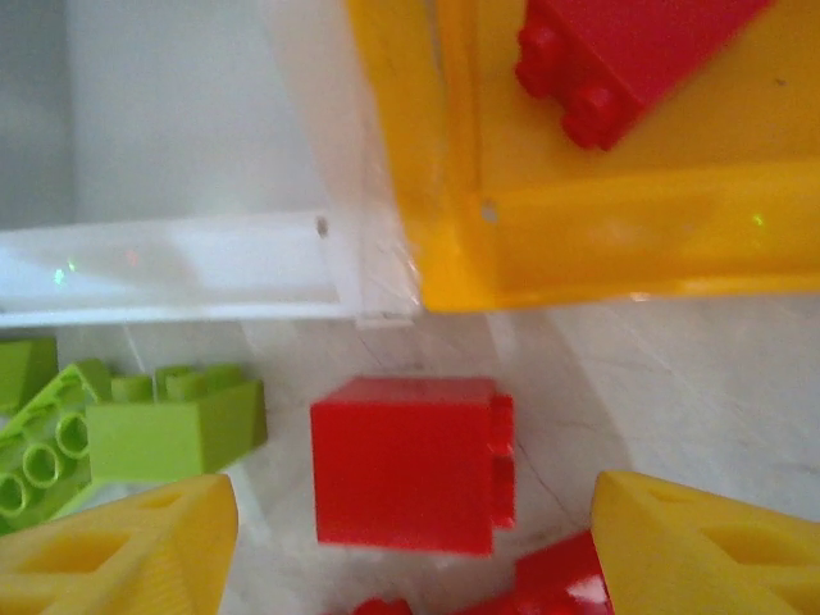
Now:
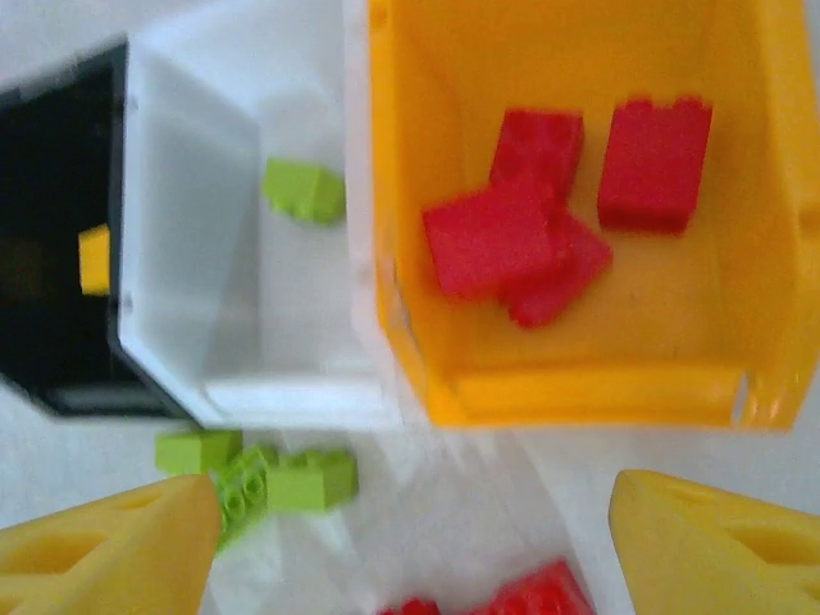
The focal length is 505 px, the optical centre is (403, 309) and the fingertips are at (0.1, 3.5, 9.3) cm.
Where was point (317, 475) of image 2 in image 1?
[187, 411]
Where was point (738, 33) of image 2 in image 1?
out of view
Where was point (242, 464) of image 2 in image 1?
[54, 396]
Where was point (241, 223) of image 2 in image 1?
out of view
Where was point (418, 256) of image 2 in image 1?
out of view
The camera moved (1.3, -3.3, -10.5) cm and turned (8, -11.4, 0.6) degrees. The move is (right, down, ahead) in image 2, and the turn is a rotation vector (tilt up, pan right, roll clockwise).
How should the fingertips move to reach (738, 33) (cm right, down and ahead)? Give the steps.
Same point in image 1: out of view, so can't triangulate
Depth ≈ 14.4 cm
Right of the camera ≈ 9.7 cm
Down from the camera ≈ -7.9 cm
Offset = (right, down, depth) − fingertips = (9.7, -7.9, 14.4) − (0.1, 3.5, 9.3) = (9.6, -11.4, 5.1) cm
If I closed now, would that point be between the fingertips? no
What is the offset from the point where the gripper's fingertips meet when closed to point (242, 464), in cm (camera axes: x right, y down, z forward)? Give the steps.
Same point in image 1: (54, 396)
Lens distortion: small
Corrected for the turn = (54, 396) rotated by (-8, 11.4, -0.6) degrees = (179, 460)
Disparity in x = 179 − 242 = -63 px
Pixels from centre = 179 − 403 = -224 px
Depth = (focal length × move right − pixels from centre × move ahead) / disparity = (505 × 1.3 − (-224) × (-10.5)) / (-63) = (656.5 − 2352) / (-63) = -1695.5 / (-63) = 26.9 cm
Right of the camera = (x − centre x) × depth / focal length = (242 − 403) × 26.9 / 505 = -8.6 cm
Down from the camera = (y − centre y) × depth / focal length = (464 − 309) × 26.9 / 505 = 8.3 cm
Offset = (right, down, depth) − fingertips = (-8.6, 8.3, 26.9) − (0.1, 3.5, 9.3) = (-8.7, 4.8, 17.6) cm
If I closed now, would that point be between the fingertips? no
